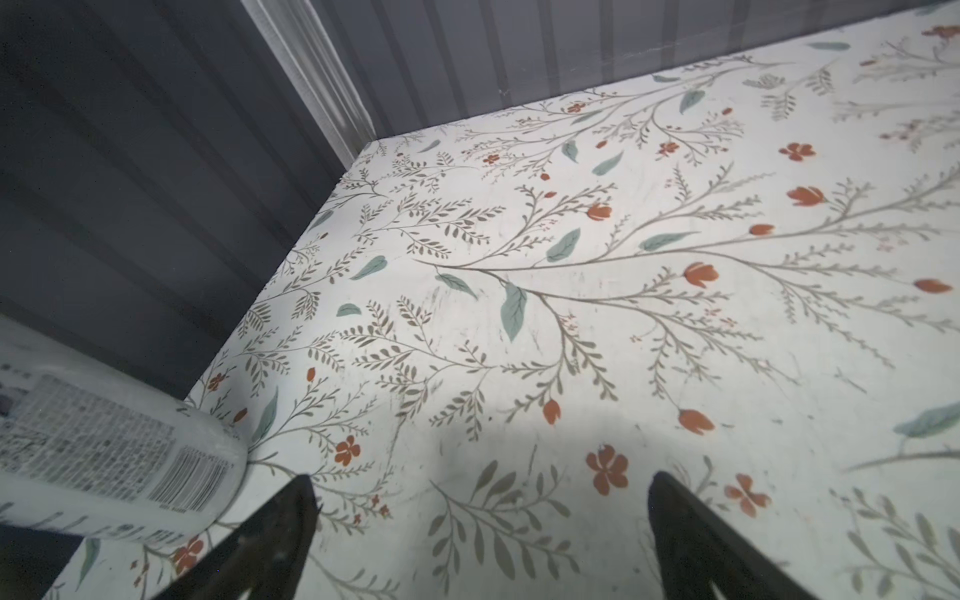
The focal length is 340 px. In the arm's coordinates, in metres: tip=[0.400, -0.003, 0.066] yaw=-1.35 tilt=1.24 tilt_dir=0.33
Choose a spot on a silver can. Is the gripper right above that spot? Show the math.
Silver can: pixel (104, 456)
Spot straight below the gripper: (515, 534)
Gap right in the picture ~ -0.150 m
Gap up in the picture ~ 0.022 m
Picture right, in the arm's axes = (cos(yaw), sin(yaw)) = (cos(-1.35), sin(-1.35)) = (0.219, -0.976)
Picture up, in the arm's axes = (-sin(yaw), cos(yaw)) = (0.976, 0.219)
Move = gap right * picture right + gap up * picture up = -0.150 * (0.219, -0.976) + 0.022 * (0.976, 0.219) = (-0.011, 0.151) m
Target = tip + move = (0.400, -0.003) + (-0.011, 0.151) = (0.389, 0.148) m
Length of the move = sqrt((-0.011)**2 + 0.151**2) = 0.151 m
Lined up (within 0.02 m)? 0.151 >= 0.02, so no
